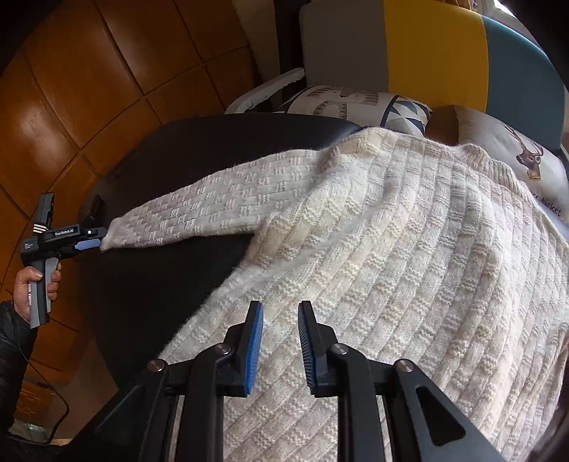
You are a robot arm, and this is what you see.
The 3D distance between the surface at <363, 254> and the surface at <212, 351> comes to 13.5 centimetres.
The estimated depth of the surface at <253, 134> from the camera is 37.6 centimetres.
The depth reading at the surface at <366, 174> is 21.2 centimetres.
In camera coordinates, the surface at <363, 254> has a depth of 16.6 centimetres.
